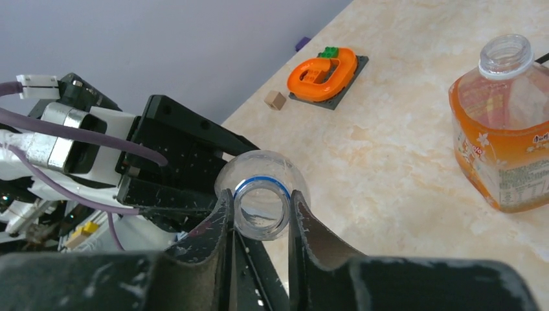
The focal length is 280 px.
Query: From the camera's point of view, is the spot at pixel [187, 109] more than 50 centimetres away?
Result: Nope
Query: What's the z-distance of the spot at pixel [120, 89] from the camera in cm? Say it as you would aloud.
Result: Sixty-four centimetres
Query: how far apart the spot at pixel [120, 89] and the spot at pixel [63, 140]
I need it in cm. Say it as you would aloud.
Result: Fifty-four centimetres
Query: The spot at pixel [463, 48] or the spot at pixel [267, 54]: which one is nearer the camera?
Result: The spot at pixel [463, 48]
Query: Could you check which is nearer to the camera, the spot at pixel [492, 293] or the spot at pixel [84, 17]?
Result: The spot at pixel [492, 293]
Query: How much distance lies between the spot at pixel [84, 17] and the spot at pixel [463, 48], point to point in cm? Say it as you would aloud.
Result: Sixty-nine centimetres
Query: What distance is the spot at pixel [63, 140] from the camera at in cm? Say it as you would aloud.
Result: Seventeen centimetres
